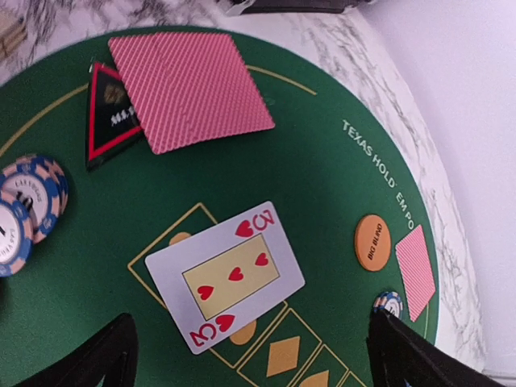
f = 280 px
**how far from the triangular red-black marker are the gripper tips right now
[A] 5 inches
[B] 2 inches
[C] 3 inches
[D] 1 inch**
A

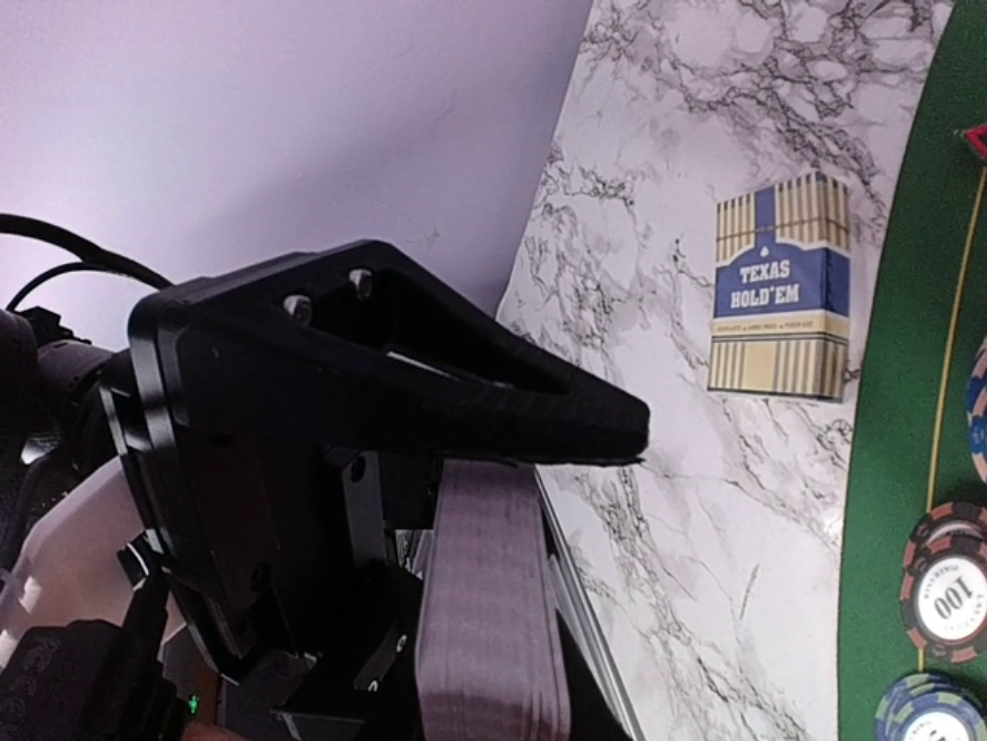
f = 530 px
**how far from the blue-and-gold striped card box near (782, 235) are the gripper tips right now
[A] 16 inches
[B] 7 inches**
B

